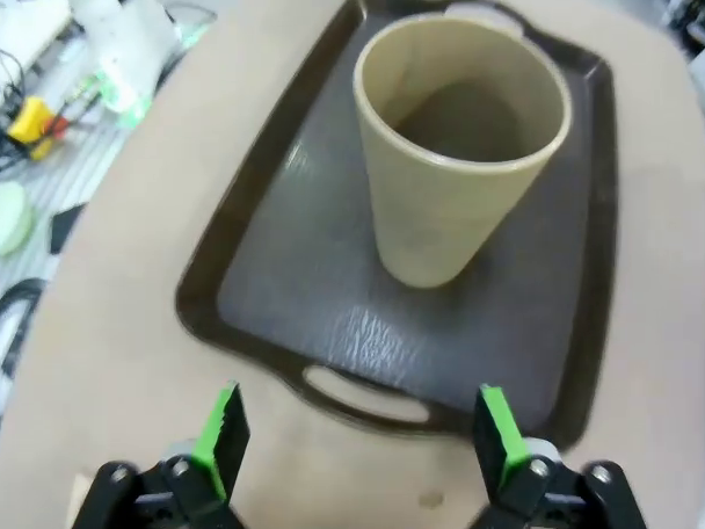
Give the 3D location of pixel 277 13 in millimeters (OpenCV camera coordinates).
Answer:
(-84, -283, 412)

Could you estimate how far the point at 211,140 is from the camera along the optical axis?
0.347 meters

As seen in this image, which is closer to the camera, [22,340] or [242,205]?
[242,205]

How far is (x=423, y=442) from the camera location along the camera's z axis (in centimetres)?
24.9

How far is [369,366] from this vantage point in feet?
0.874

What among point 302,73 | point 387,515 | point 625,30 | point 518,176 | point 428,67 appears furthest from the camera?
point 625,30

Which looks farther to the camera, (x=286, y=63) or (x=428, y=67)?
(x=286, y=63)

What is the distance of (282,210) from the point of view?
1.025 feet

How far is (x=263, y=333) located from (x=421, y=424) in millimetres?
120

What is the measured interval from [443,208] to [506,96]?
0.234 ft

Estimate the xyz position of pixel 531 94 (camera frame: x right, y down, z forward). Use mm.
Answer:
(80, -77, 166)

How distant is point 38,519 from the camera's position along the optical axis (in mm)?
230

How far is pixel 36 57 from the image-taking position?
60.1 centimetres

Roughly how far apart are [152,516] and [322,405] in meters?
0.184

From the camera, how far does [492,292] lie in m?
0.281

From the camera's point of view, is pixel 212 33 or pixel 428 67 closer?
pixel 428 67

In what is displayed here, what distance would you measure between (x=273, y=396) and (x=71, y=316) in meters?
0.190

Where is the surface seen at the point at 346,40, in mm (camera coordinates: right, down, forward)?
(-6, -223, 378)

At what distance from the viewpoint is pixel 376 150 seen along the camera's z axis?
15.9 cm

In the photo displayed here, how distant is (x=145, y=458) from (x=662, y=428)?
38.0 centimetres

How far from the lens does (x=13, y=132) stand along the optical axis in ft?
1.588

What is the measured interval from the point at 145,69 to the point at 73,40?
38.4 centimetres

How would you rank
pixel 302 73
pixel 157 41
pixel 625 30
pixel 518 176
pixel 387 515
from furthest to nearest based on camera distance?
pixel 157 41
pixel 625 30
pixel 302 73
pixel 387 515
pixel 518 176
